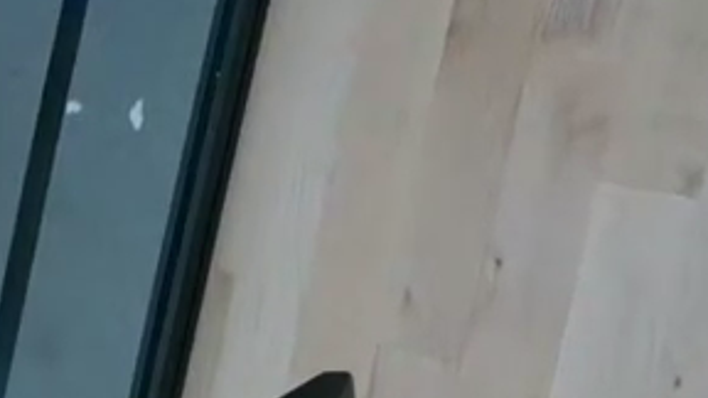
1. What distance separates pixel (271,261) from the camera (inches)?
17.6
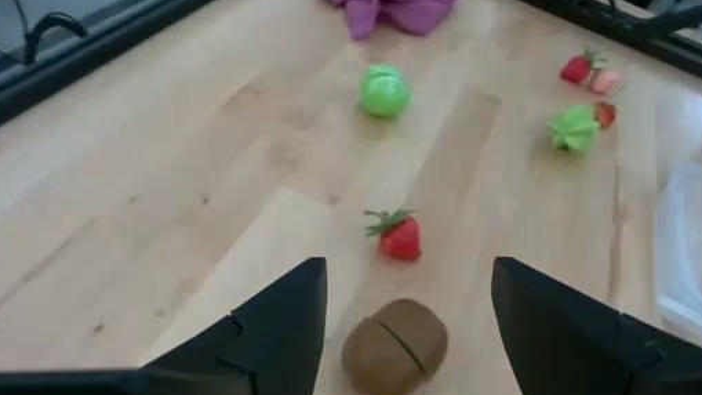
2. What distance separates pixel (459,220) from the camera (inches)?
15.0
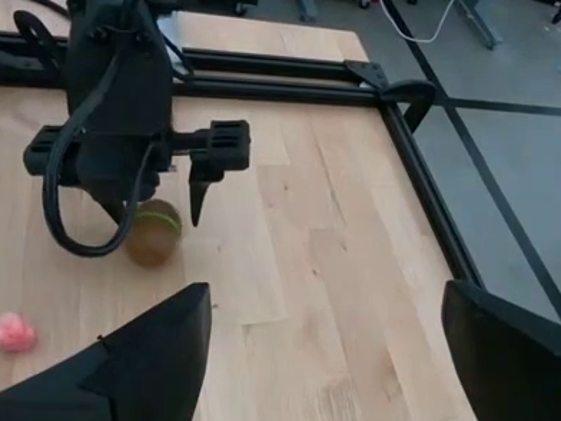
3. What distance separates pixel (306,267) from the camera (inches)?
19.1
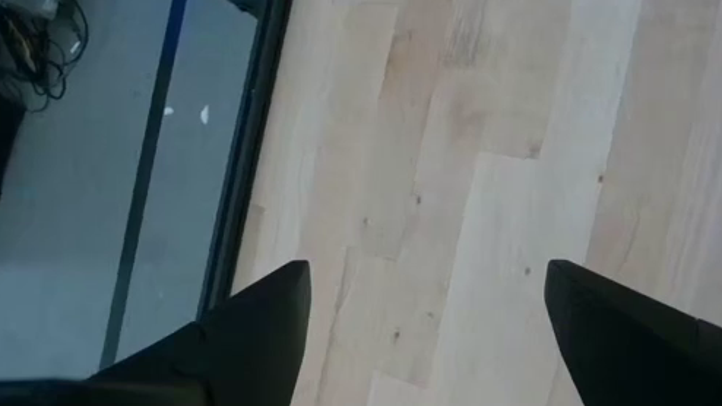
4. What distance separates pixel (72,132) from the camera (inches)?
75.5
